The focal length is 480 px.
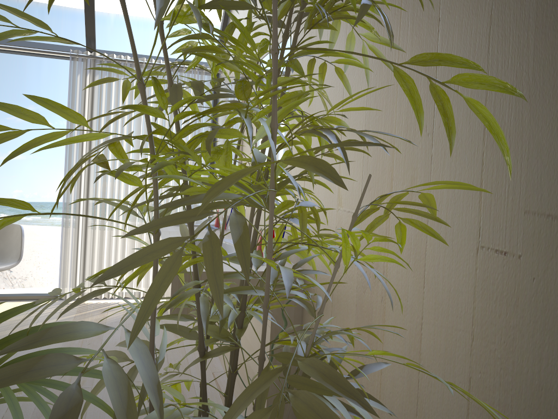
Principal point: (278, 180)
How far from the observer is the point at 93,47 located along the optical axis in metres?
4.09

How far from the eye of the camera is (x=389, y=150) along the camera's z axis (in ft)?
4.42

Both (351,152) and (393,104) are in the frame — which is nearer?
(393,104)

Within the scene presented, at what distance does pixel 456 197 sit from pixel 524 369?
0.36 metres

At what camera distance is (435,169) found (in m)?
1.13

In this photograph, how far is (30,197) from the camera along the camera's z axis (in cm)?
1328

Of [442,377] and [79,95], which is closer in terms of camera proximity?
[442,377]

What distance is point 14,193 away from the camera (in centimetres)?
1311

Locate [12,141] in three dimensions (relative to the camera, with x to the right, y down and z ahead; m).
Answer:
(-7.20, -1.07, 13.05)

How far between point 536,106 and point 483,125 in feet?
0.45

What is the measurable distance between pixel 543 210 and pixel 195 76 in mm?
3754

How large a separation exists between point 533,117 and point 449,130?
1.29 ft

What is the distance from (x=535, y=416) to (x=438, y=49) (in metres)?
0.78

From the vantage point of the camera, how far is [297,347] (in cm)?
56

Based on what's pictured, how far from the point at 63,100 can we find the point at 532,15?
47.1 feet

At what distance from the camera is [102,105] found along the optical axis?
159 inches

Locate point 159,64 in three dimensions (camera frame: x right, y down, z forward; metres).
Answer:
(-1.03, -1.00, 4.17)

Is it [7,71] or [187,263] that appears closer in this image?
[187,263]

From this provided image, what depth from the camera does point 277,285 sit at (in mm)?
830

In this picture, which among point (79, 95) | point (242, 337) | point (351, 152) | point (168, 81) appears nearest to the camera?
point (168, 81)

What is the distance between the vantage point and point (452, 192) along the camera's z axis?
1070mm

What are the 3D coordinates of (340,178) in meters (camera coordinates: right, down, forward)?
(0.05, 0.00, 0.37)

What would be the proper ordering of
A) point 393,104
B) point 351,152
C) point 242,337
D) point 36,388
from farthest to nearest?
point 242,337 → point 351,152 → point 393,104 → point 36,388
